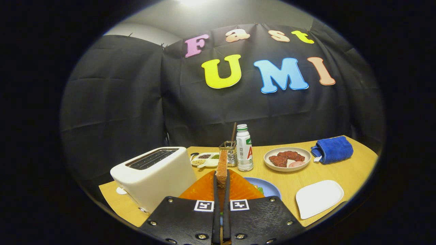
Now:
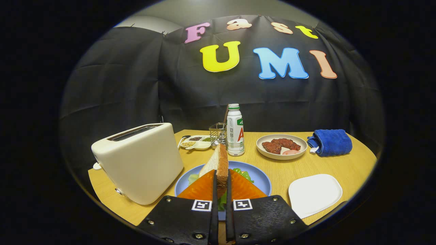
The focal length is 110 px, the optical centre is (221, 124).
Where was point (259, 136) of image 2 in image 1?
[265, 151]
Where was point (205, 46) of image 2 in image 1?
[207, 61]
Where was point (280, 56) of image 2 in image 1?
[280, 68]
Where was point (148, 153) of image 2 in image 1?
[171, 178]
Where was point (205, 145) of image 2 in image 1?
[215, 162]
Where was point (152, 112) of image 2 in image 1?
[158, 129]
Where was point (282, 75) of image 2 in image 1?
[284, 87]
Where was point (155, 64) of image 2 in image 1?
[157, 80]
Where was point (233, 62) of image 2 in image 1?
[235, 78]
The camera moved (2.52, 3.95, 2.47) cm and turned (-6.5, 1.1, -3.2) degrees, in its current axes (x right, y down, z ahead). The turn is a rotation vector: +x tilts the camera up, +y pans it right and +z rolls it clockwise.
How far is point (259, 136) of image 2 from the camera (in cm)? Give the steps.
Same point in image 1: (265, 151)
Lens distortion: too large to triangulate
Depth by eye ≈ 56.3 cm
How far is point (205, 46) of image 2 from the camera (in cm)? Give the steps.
Same point in image 1: (207, 61)
Lens distortion: too large to triangulate
Depth by eye ≈ 63.9 cm
